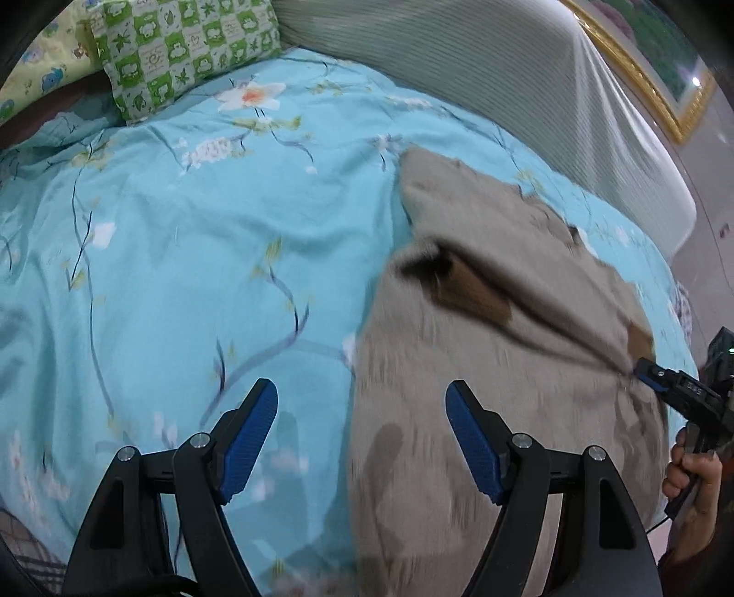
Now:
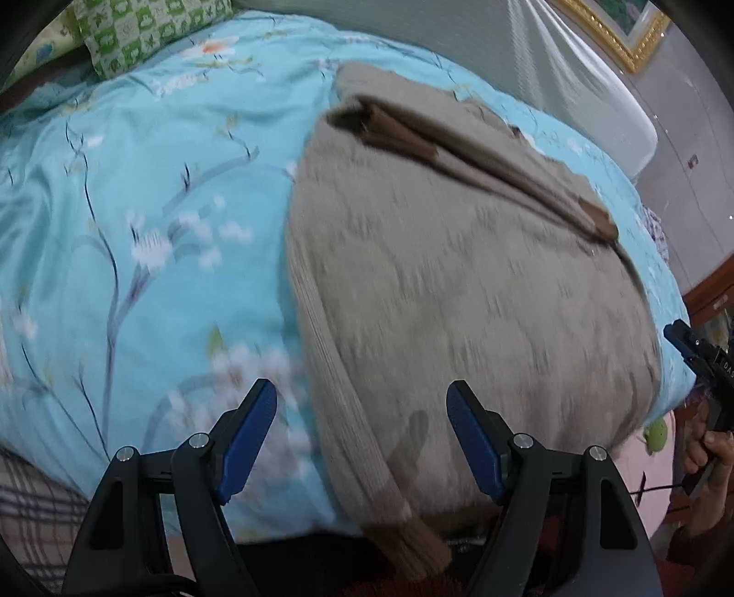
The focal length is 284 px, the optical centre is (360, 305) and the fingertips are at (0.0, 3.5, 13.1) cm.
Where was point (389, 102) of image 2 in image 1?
[470, 248]
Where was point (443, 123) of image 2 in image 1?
[520, 273]
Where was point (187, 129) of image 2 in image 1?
[216, 258]
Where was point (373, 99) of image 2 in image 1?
[453, 246]
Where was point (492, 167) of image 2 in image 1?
[559, 324]
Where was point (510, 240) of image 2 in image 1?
[561, 419]
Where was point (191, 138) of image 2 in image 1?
[221, 280]
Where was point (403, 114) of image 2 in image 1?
[483, 265]
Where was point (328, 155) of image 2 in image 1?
[394, 334]
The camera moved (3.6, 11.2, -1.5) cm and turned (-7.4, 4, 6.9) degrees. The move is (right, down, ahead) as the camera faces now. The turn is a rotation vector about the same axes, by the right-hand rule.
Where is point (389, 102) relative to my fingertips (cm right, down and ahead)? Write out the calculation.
Same point in image 1: (470, 248)
Lens distortion: too large to triangulate
Estimated depth ≈ 22.1 cm
Right of the camera ≈ 2.8 cm
Down from the camera ≈ -19.7 cm
Offset = (right, down, depth) − fingertips = (2.8, -19.7, 22.1) − (0.0, 3.5, 13.1) = (2.8, -23.2, 9.0) cm
Between the fingers? no
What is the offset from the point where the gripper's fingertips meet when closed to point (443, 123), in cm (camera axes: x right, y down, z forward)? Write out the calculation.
Same point in image 1: (520, 273)
Lens distortion: too large to triangulate
Estimated depth ≈ 23.6 cm
Right of the camera ≈ 8.5 cm
Down from the camera ≈ -18.6 cm
Offset = (right, down, depth) − fingertips = (8.5, -18.6, 23.6) − (0.0, 3.5, 13.1) = (8.5, -22.1, 10.5) cm
Between the fingers? no
